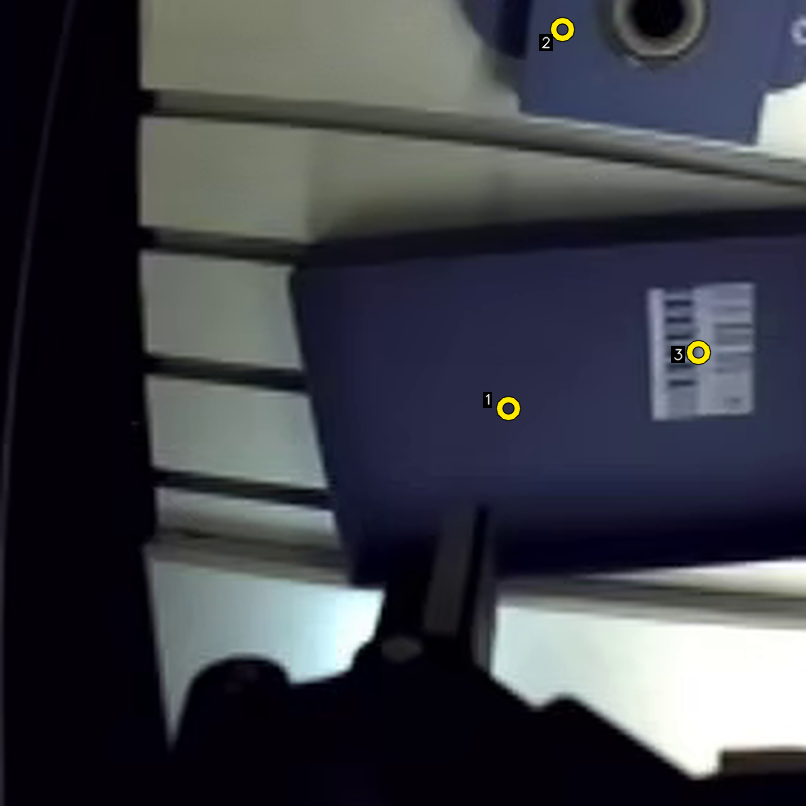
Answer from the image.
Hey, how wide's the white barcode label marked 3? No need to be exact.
roughly 0.04 m

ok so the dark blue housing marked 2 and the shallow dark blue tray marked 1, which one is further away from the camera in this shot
the shallow dark blue tray

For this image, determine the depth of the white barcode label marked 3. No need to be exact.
roughly 0.38 m

